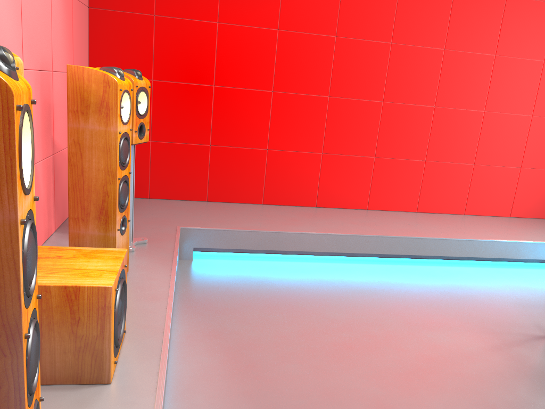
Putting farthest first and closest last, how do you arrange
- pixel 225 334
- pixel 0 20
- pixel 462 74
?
1. pixel 462 74
2. pixel 225 334
3. pixel 0 20

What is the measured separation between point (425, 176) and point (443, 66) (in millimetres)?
1003

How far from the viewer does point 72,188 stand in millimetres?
2202

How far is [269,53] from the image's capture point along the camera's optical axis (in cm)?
395

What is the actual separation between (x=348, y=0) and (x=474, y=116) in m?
1.59

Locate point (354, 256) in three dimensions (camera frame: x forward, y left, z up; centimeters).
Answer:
(388, -67, -43)

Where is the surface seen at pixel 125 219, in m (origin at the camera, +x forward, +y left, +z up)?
(2.37, 0.74, -0.08)

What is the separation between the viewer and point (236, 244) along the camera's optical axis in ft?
11.4

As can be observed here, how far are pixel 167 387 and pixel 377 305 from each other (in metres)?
1.50

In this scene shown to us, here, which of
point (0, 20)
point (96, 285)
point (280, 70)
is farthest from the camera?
point (280, 70)

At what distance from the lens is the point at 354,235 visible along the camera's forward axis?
3.61 metres

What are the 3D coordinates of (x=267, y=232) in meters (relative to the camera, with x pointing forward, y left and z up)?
(3.50, 0.03, -0.21)

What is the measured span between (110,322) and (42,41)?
6.01 ft

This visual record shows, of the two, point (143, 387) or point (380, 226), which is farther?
point (380, 226)

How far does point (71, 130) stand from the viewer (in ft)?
7.01

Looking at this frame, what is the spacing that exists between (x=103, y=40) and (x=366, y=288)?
2.77 metres

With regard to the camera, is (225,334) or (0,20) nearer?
(0,20)

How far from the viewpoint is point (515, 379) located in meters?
2.31

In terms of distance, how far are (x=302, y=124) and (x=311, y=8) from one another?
3.13 feet

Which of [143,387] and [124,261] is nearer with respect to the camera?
[143,387]

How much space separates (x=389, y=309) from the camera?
297 centimetres

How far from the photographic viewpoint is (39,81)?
2.60 m

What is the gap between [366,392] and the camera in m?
2.10
